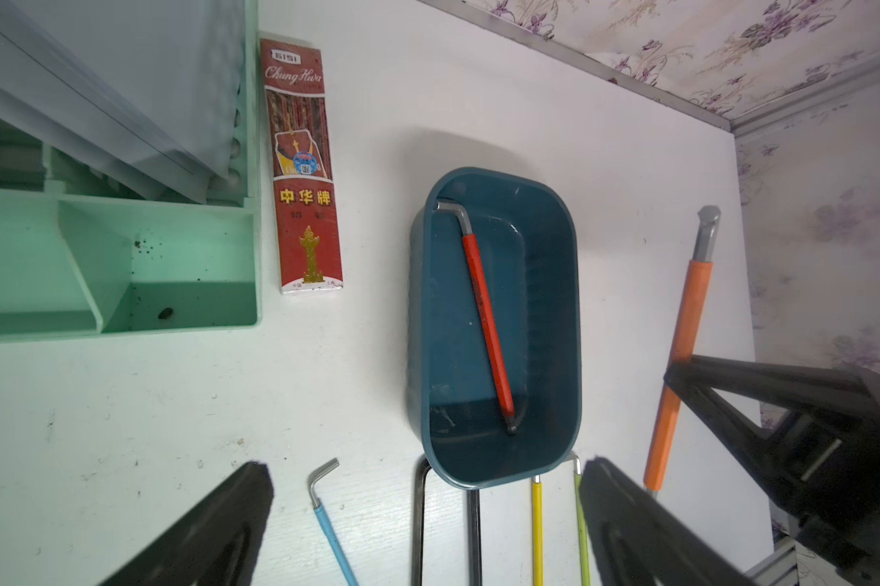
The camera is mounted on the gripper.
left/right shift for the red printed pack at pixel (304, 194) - Left 10.0 centimetres.
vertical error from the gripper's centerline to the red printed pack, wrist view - Up 3.2 centimetres.
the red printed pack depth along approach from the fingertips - 21.0 centimetres.
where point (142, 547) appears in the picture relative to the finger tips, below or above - Below.
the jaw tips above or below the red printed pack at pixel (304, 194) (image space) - Below.
